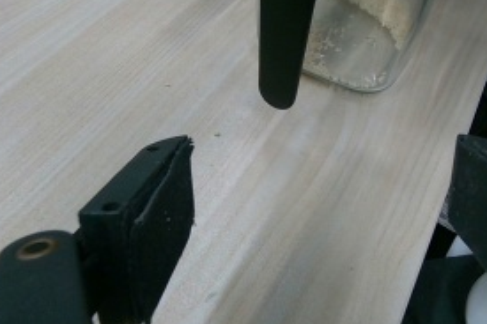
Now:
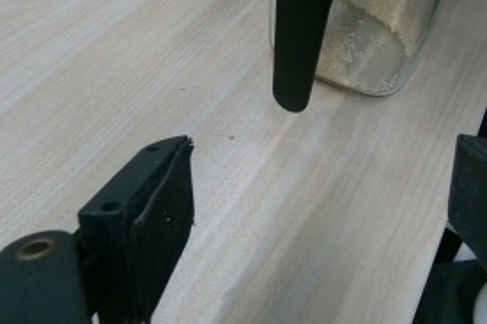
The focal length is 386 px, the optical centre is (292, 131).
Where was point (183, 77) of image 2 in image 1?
[169, 73]
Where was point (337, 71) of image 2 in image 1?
[326, 67]
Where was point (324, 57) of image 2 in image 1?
[312, 52]
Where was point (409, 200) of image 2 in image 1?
[399, 199]
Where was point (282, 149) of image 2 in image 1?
[270, 147]
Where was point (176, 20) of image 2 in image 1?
[162, 14]
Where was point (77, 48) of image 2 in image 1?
[59, 44]
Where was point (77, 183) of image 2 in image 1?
[57, 182]
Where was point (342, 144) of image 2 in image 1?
[331, 141]
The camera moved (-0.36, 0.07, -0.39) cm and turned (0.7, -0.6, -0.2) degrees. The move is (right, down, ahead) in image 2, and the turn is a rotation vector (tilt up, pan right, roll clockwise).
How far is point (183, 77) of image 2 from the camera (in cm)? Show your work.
Match in image 1: (169, 73)
Lens distortion: small
With the camera's turn undone = (169, 73) rotated by (-0.7, 0.6, 0.2) degrees = (174, 78)
Parallax in x = 174 - 183 = -9 px, too small to triangulate
Depth ≈ 19.1 cm
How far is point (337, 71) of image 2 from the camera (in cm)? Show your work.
Match in image 1: (326, 67)
Lens distortion: small
With the camera's turn undone = (326, 67) rotated by (-0.7, 0.6, 0.2) degrees = (330, 72)
Parallax in x = 330 - 337 = -7 px, too small to triangulate
Depth ≈ 17.8 cm
